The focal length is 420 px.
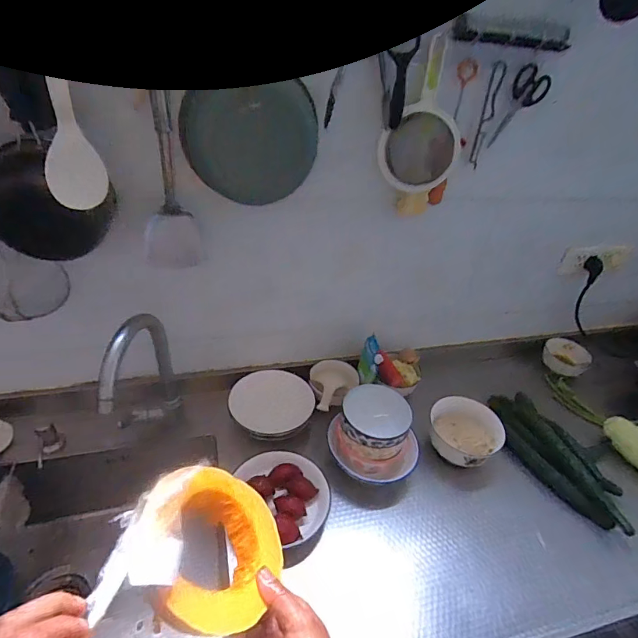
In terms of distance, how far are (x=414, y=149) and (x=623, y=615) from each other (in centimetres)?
82.8

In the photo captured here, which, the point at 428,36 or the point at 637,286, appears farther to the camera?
the point at 637,286

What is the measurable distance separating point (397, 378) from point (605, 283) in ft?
3.26

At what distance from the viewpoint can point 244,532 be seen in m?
0.43

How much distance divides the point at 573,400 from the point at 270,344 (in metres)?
0.75

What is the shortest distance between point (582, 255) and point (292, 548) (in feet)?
3.08

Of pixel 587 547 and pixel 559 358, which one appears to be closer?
pixel 587 547

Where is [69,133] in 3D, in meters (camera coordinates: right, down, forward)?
(-0.303, -0.226, 0.516)

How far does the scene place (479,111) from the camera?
2.433 ft

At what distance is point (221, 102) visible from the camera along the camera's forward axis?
0.58 meters

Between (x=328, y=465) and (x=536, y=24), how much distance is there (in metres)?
0.83

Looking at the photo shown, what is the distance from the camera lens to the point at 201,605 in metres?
0.35

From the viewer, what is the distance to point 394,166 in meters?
0.74

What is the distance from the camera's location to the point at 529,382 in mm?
1063

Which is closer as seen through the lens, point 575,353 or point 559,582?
point 559,582

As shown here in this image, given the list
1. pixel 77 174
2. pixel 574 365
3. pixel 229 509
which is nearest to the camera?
pixel 229 509

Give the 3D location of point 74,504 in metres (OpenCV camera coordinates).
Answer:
(-0.525, 0.399, 0.909)

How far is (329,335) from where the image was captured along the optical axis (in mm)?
984

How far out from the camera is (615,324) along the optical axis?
1.45 m

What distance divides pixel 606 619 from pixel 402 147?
831 millimetres

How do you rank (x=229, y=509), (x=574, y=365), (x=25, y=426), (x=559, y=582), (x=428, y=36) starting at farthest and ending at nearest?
(x=574, y=365) → (x=25, y=426) → (x=559, y=582) → (x=428, y=36) → (x=229, y=509)

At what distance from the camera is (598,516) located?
0.78 m

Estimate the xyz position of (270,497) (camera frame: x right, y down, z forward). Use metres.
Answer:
(-0.084, 0.314, 0.745)
